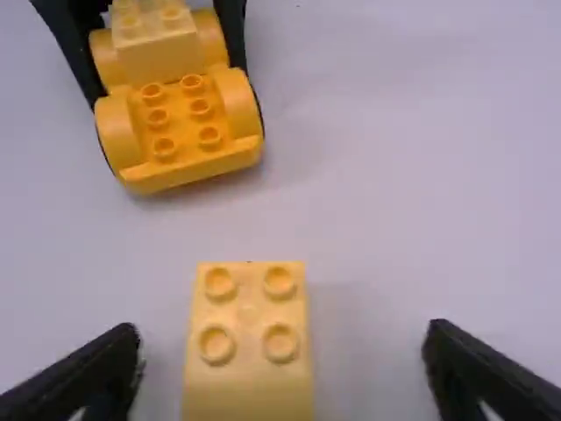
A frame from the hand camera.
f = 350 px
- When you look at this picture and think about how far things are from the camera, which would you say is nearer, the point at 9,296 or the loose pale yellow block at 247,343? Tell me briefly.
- The loose pale yellow block at 247,343 is in front.
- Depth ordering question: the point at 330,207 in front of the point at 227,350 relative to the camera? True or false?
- false
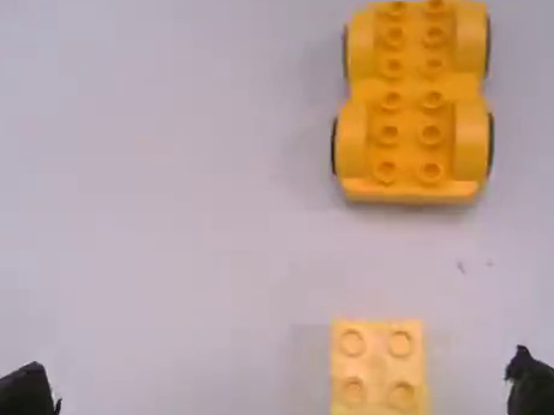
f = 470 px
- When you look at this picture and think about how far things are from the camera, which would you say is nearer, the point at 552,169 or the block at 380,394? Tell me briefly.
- The block at 380,394 is in front.
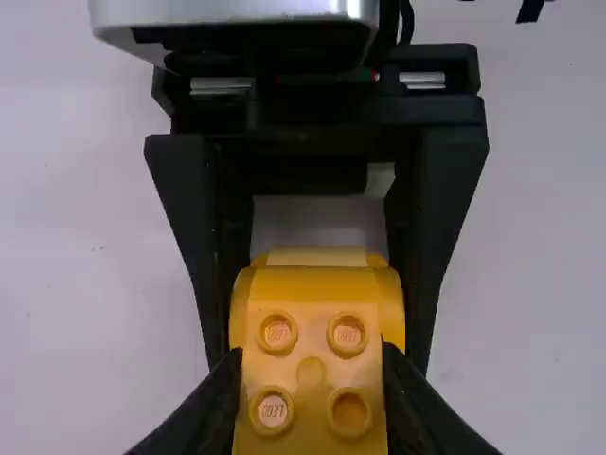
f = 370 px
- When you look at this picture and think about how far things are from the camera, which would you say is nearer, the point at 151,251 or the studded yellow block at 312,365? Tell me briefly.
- The studded yellow block at 312,365 is in front.
